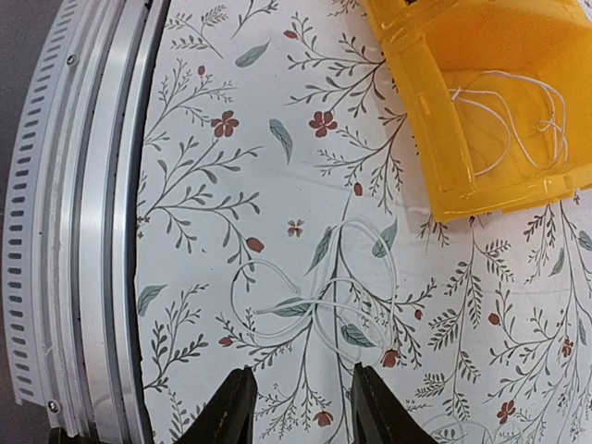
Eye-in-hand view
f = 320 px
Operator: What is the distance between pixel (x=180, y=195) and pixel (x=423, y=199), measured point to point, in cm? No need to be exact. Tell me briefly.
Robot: ~15 cm
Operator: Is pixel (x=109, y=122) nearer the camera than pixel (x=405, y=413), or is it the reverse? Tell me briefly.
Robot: Pixel (x=405, y=413) is the nearer one.
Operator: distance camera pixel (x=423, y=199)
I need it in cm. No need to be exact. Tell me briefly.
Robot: It's 19 cm away.
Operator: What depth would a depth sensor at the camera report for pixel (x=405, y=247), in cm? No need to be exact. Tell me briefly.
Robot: 19 cm.
